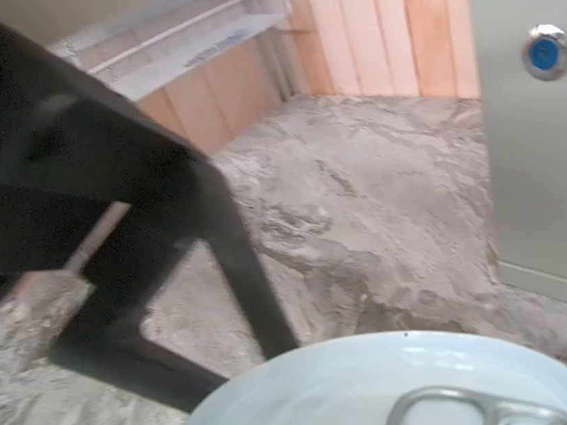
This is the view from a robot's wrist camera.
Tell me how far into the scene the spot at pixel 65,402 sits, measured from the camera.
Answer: The depth is 43.2 centimetres.
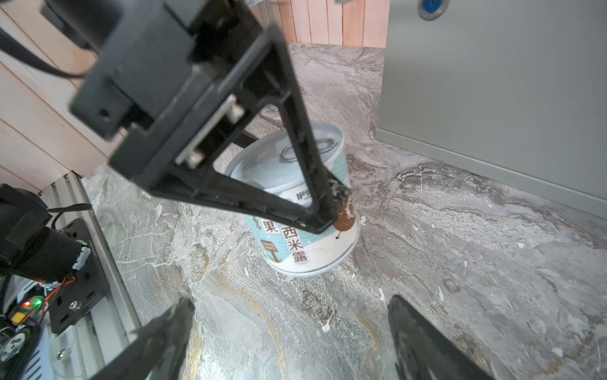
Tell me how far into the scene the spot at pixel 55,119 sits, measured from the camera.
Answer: The depth is 48.3 centimetres.
